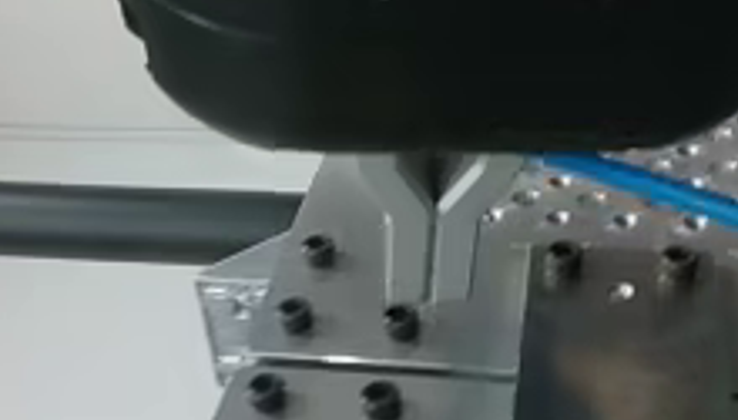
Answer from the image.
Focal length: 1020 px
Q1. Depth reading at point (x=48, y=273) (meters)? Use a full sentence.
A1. As far as I can tell, point (x=48, y=273) is 1.50 metres from the camera.

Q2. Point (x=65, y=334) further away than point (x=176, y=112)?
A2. no

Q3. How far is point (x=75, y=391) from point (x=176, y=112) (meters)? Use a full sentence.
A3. The vector from point (x=75, y=391) to point (x=176, y=112) has a length of 0.56 metres.

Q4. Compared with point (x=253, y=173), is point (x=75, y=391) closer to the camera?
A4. yes

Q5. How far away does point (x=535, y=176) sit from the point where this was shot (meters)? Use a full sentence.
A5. From the viewpoint of this photo, point (x=535, y=176) is 0.33 metres away.

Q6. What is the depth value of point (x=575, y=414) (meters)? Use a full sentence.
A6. Point (x=575, y=414) sits 0.24 metres from the camera.

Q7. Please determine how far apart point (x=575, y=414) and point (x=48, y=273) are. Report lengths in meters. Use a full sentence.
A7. distance from point (x=575, y=414) to point (x=48, y=273) is roughly 1.37 metres

